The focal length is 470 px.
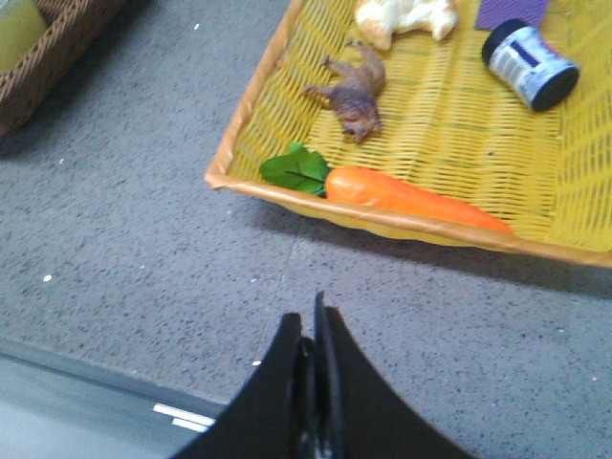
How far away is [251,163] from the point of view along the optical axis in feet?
1.185

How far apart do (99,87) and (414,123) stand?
12.48 inches

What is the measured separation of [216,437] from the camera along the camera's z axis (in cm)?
6.6

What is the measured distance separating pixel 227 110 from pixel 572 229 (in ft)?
1.029

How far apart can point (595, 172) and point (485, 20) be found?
0.688 ft

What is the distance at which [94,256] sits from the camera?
37.6cm

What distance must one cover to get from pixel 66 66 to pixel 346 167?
322 millimetres

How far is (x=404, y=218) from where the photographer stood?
0.983 ft

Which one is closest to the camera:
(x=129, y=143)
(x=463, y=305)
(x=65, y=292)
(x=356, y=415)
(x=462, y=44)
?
(x=356, y=415)

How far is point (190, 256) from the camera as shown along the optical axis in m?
0.371

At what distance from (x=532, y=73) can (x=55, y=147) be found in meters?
0.430

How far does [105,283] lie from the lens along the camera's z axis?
36.2 cm

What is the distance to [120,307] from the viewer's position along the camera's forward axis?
350mm

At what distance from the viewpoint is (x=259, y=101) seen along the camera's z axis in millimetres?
381

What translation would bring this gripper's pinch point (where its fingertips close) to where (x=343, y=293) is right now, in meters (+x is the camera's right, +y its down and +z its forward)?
(0.027, 0.023, 0.231)

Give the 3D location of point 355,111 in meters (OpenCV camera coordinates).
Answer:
(0.044, -0.090, 0.399)

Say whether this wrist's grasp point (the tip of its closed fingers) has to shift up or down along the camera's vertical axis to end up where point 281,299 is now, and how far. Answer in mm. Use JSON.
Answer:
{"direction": "down", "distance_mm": 28}

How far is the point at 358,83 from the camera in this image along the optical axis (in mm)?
408

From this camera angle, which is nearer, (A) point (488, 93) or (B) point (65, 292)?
(B) point (65, 292)

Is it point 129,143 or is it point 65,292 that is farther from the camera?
point 129,143

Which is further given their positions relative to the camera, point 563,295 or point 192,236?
point 192,236

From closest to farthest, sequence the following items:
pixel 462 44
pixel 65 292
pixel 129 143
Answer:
pixel 65 292 → pixel 129 143 → pixel 462 44

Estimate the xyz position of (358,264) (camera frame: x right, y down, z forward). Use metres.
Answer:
(0.042, 0.035, 0.360)

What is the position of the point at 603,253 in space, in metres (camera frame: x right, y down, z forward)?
(0.181, 0.021, 0.287)

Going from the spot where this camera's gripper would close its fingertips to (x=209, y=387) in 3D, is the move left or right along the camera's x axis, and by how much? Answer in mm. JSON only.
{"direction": "left", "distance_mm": 65}

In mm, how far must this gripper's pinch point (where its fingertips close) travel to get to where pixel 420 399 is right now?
218

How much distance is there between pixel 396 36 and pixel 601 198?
25.9 centimetres
